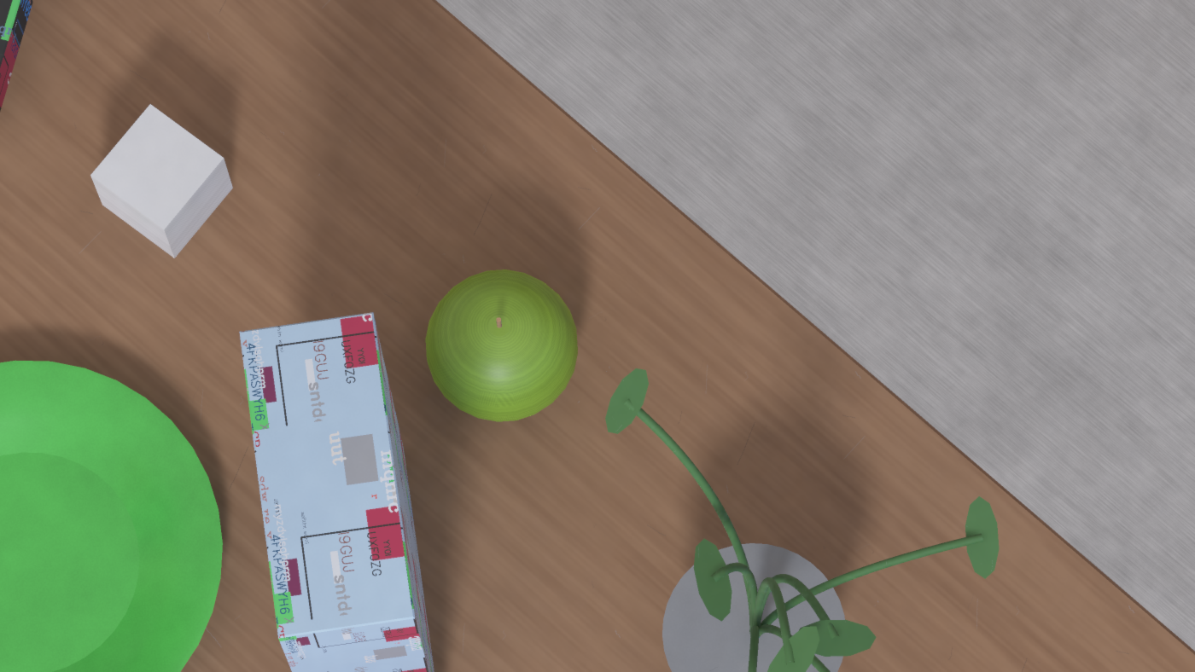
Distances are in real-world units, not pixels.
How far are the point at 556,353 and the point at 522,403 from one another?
3.1 cm

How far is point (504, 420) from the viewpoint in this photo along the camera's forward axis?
2.12 metres

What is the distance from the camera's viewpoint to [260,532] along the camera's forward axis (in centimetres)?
214.1

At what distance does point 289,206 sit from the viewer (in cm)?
219.0

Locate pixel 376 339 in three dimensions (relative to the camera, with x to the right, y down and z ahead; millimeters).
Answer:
(-101, 2, 1917)

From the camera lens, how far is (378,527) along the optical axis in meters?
1.89

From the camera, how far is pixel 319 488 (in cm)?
189.6

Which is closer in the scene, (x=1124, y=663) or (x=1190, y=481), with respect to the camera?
(x=1124, y=663)

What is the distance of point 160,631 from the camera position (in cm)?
211.3

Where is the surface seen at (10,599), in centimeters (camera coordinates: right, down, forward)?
(-29.9, 13.4, 212.8)

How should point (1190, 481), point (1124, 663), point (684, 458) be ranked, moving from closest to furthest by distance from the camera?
point (684, 458)
point (1124, 663)
point (1190, 481)

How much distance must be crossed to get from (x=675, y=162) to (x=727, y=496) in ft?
2.82

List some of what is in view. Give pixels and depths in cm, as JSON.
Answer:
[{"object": "box", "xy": [335, 498], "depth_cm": 189.5}]

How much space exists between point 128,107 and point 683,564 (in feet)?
1.26

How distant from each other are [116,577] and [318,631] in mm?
280

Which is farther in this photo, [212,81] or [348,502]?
[212,81]

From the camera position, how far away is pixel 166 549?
2.13 metres

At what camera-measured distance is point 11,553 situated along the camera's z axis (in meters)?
2.13
